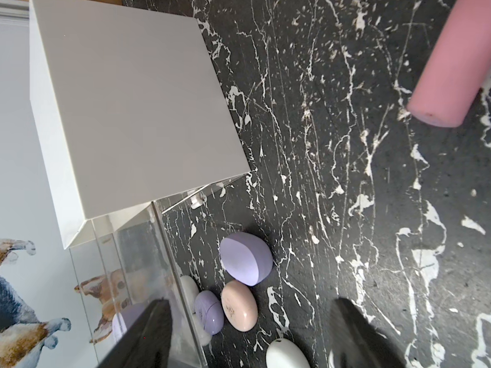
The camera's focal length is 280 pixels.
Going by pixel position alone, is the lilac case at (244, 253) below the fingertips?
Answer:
No.
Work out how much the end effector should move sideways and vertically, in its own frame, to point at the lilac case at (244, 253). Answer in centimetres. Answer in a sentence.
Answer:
To center the lilac case at (244, 253) on the tool axis, the gripper moves 0.8 centimetres to the left and 11.0 centimetres down.
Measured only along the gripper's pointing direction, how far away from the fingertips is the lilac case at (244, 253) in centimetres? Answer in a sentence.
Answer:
The approach-axis offset between the TCP and the lilac case at (244, 253) is 13.5 centimetres.
